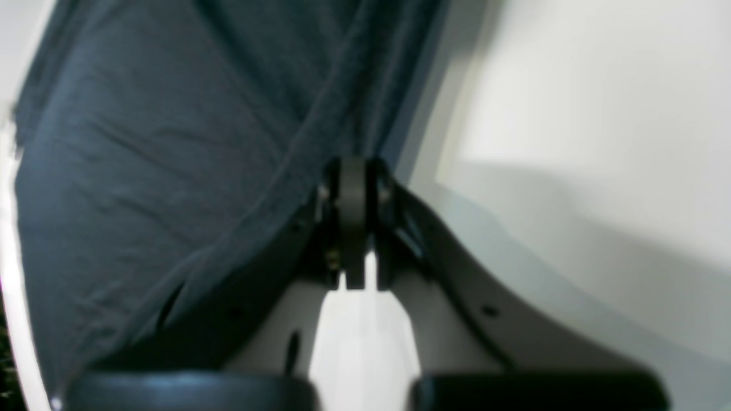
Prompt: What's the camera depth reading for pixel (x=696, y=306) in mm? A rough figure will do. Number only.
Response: 86

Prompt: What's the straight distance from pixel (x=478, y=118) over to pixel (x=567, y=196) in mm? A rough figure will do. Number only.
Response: 42

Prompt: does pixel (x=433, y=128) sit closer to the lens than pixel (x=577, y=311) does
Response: no

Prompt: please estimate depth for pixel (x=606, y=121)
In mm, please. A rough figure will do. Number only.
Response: 97

